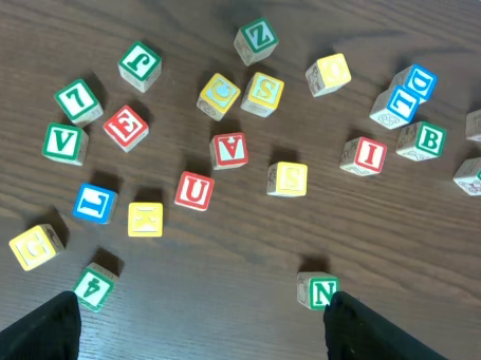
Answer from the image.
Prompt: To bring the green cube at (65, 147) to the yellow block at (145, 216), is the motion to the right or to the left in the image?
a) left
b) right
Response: b) right

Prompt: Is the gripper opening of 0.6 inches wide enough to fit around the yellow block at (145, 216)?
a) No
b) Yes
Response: a) No

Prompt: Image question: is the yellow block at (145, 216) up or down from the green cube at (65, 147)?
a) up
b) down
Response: b) down

